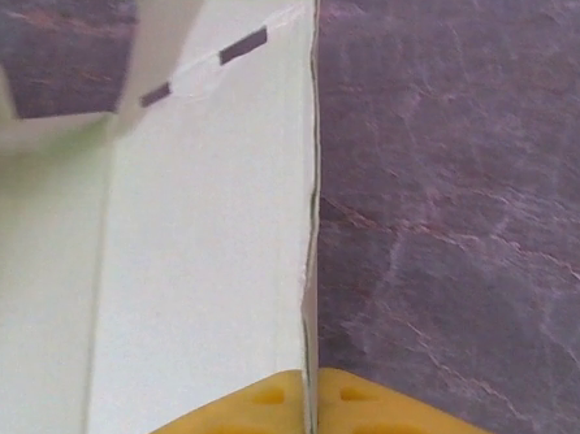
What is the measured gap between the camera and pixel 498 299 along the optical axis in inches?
6.64

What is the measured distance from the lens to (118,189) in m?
0.211

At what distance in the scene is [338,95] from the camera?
0.215 metres

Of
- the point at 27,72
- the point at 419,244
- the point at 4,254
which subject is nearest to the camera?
the point at 419,244

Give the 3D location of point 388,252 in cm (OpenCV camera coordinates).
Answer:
(3.5, 1.3, 18.2)

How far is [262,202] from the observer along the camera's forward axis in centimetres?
19.6

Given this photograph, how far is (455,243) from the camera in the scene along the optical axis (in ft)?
0.588

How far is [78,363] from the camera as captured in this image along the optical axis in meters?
0.178

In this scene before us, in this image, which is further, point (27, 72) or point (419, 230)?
point (27, 72)

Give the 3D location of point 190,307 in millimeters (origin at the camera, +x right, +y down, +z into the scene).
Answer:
(-35, 32, 181)

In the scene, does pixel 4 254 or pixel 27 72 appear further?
pixel 27 72

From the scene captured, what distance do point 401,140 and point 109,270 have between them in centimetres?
12.3

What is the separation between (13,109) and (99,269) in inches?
4.15

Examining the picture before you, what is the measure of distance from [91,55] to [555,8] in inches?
8.56

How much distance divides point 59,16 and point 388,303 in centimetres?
22.6

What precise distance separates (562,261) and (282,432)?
0.451 feet

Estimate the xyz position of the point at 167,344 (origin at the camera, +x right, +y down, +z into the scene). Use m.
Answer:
(-0.042, 0.043, 0.175)

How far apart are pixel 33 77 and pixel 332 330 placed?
19.4 cm

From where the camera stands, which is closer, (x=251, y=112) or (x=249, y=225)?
(x=249, y=225)

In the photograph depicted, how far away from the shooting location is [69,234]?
0.205 meters

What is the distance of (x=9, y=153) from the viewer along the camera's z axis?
22.9 centimetres

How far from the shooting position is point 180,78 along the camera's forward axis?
0.230m

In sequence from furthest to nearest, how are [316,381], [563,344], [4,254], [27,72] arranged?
[27,72], [4,254], [563,344], [316,381]
